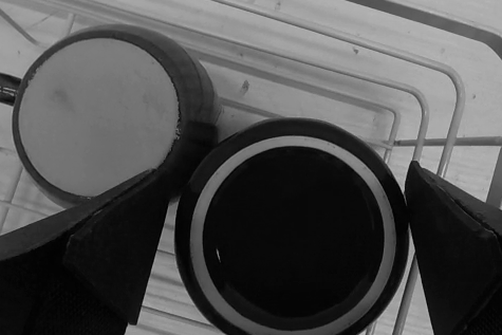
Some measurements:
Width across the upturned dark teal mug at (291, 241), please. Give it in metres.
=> 0.077 m
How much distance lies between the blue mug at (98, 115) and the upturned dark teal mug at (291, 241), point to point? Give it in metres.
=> 0.088 m
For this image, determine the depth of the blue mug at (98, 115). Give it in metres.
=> 0.157 m
